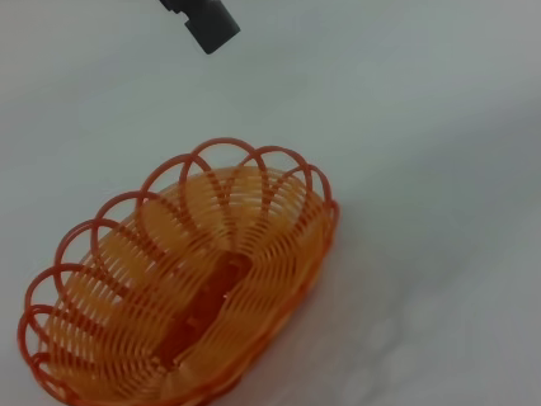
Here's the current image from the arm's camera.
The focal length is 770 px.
pixel column 536, row 317 observed depth ... 338 millimeters
pixel column 17, row 182 distance from viewpoint ... 487 millimeters
depth at pixel column 428, row 3 ... 563 millimeters
closer to camera (pixel column 233, row 301 vs pixel column 452, row 122) ... pixel column 233, row 301
proximity winner pixel column 374, row 240 vs pixel column 150, row 93 ... pixel column 374, row 240
pixel column 374, row 240 / pixel column 150, row 93 distance ... 224 millimeters
